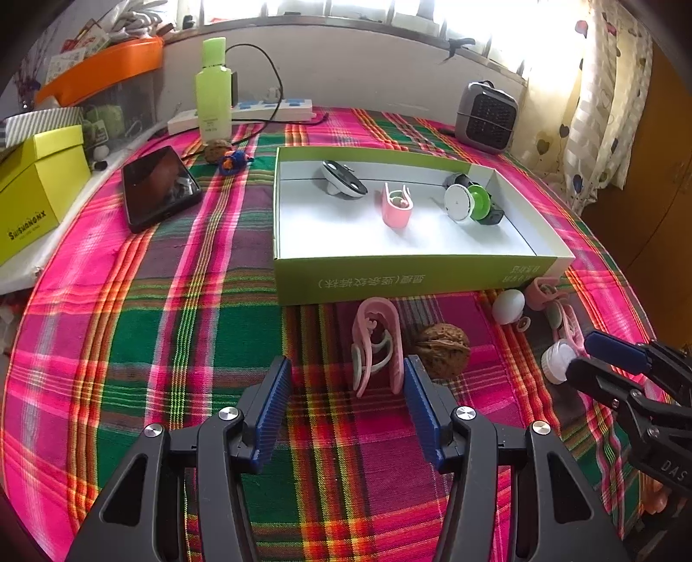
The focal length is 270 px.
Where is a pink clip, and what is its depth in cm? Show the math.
Position in the image: (397, 205)
Endpoints: (381, 206), (413, 206)
Size in the image = 413 - 381 = 32 px
True size: about 2.5 cm
Depth = focal length * true size / size in the image = 270 * 2.5 / 32 = 21.1 cm
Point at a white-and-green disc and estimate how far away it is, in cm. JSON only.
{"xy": [469, 202], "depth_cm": 19.9}
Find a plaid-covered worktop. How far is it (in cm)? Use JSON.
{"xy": [173, 346], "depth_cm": 12.3}
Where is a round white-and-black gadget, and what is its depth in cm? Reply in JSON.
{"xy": [344, 179], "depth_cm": 20.2}
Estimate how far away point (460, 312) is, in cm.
16.1
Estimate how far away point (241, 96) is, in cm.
44.2
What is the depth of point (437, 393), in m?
0.087
